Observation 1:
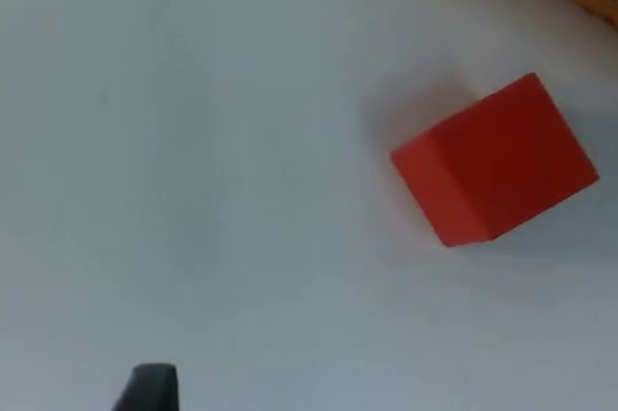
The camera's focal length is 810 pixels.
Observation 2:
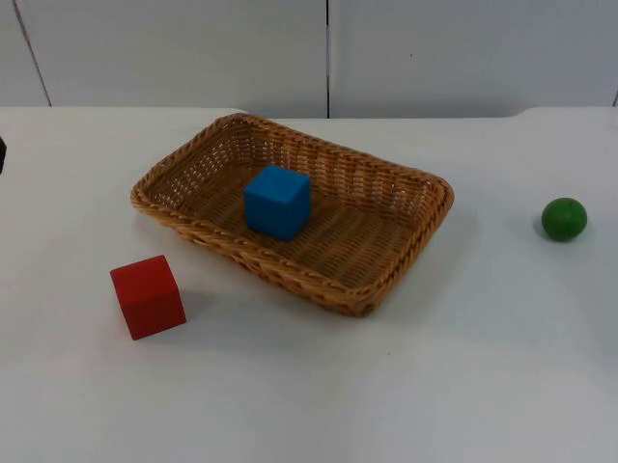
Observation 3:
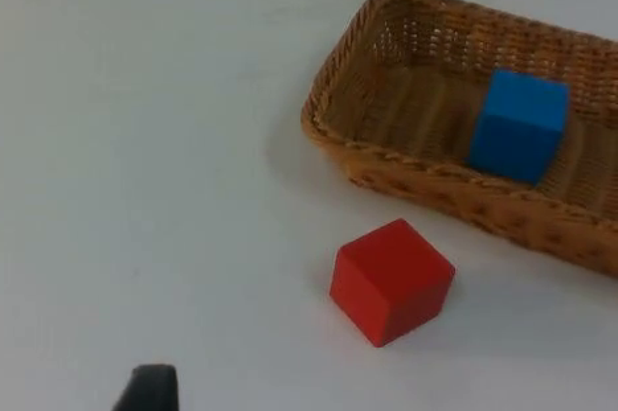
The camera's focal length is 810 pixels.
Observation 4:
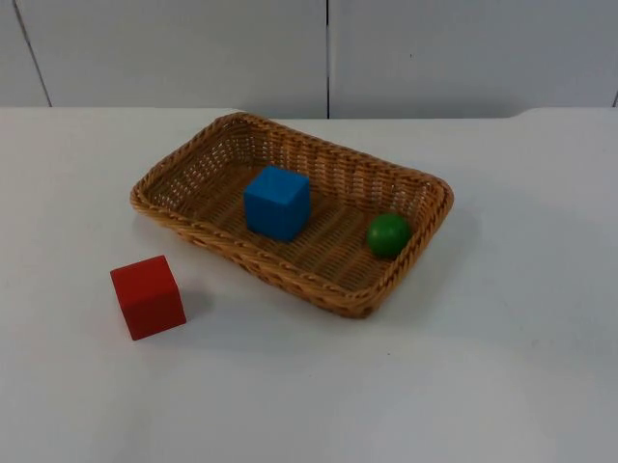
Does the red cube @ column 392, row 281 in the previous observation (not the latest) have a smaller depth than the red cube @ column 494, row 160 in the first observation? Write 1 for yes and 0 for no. 0
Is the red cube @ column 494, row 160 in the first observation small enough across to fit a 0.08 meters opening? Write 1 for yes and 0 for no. 1
